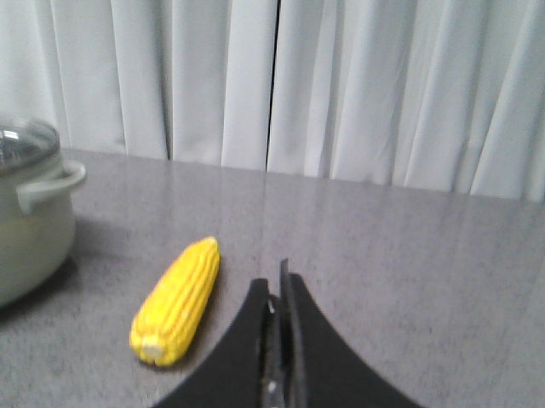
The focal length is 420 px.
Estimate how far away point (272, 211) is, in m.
0.652
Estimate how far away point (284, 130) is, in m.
0.786
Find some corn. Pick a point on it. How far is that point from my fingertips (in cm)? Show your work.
Where the fingertips would meet: pixel (280, 309), depth ≈ 11.7 cm
Corn: pixel (165, 323), depth ≈ 34.0 cm
Ahead = object depth - fingertip depth = 34.0 - 11.7 = 22.3 cm
Right of the fingertips ≈ -8.7 cm
Down from the fingertips ≈ 7.2 cm
Straight-line distance = √(ahead² + right² + down²) = √(22.3² + (-8.7)² + 7.2²) = 25.0 cm
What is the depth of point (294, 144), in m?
0.799
